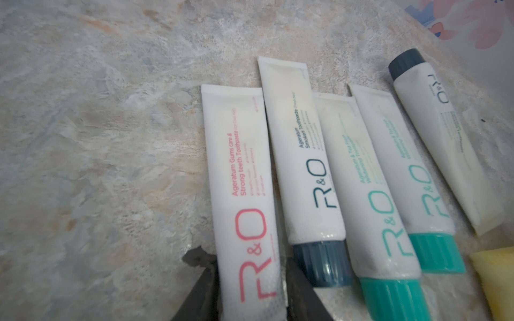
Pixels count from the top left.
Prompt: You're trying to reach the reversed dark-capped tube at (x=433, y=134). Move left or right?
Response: right

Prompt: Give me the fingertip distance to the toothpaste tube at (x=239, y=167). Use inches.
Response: ~1.9 inches

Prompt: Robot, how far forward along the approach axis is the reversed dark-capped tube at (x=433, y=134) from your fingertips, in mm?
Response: ~99 millimetres

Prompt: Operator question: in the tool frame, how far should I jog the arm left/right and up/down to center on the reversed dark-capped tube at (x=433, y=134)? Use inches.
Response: 6.7 inches right / 1.3 inches up

